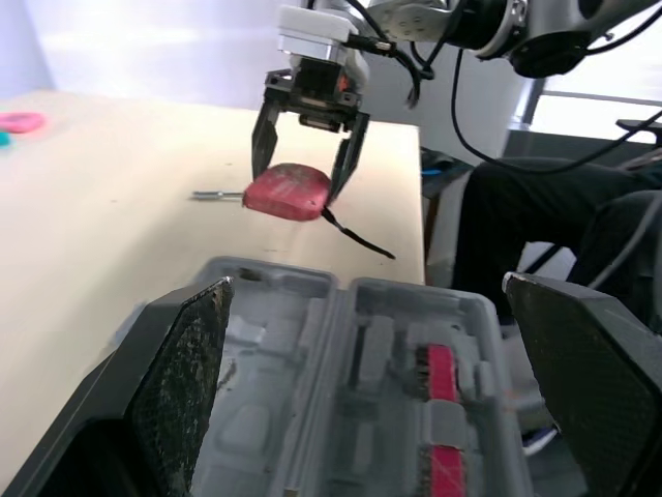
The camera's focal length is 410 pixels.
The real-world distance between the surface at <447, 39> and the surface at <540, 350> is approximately thirty-five centimetres.
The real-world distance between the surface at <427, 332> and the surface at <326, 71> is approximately twenty-one centimetres.
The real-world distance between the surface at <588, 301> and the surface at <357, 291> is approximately twenty-six centimetres.
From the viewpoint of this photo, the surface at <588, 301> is seven centimetres away.
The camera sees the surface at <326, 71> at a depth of twenty-nine centimetres.
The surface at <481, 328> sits thirty centimetres from the camera.
